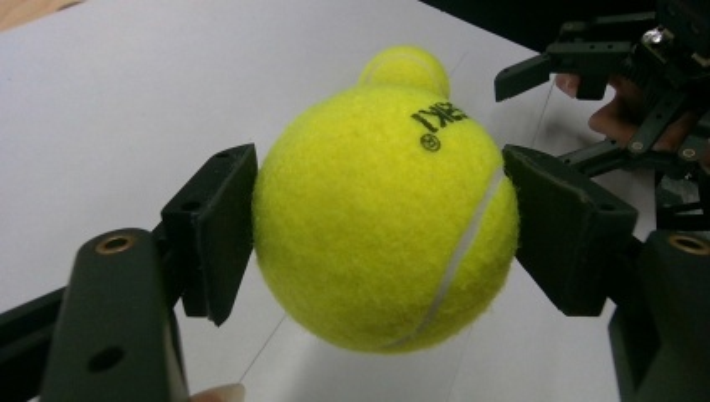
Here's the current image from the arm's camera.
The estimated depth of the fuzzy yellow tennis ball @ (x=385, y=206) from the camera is 7.6 cm.
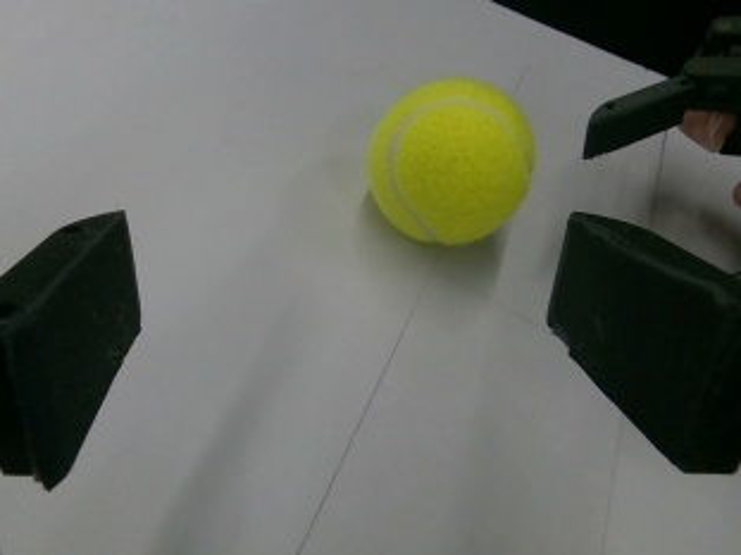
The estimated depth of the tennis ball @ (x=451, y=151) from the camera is 18.3 cm.
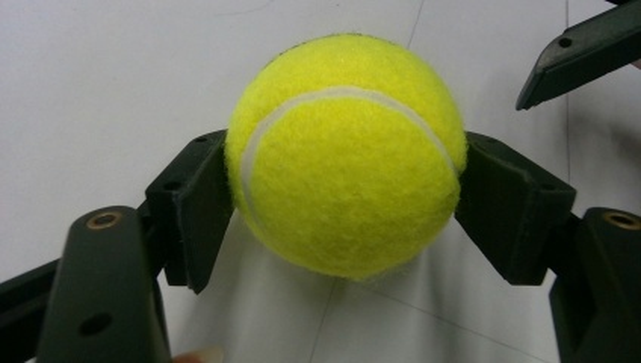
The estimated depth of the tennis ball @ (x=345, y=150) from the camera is 6.4 cm.
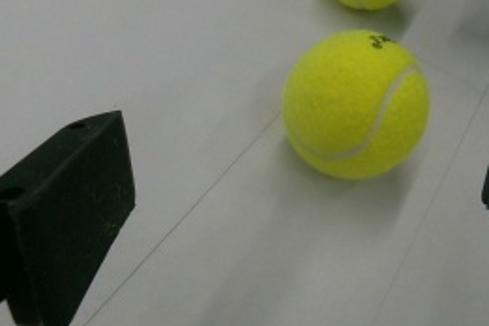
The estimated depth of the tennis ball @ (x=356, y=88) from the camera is 15.6 cm.
